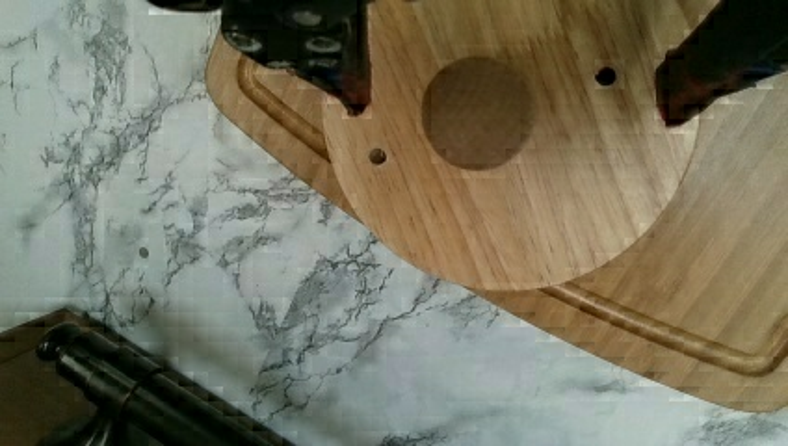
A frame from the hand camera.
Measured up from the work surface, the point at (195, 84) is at 0 millimeters.
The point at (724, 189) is 18 millimeters above the work surface.
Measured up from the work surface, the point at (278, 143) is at 17 millimeters.
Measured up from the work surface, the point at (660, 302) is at 17 millimeters.
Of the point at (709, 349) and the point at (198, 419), the point at (709, 349) is lower.
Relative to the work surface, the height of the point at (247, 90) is 17 millimeters.
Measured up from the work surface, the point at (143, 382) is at 80 millimeters.
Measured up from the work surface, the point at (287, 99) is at 16 millimeters.
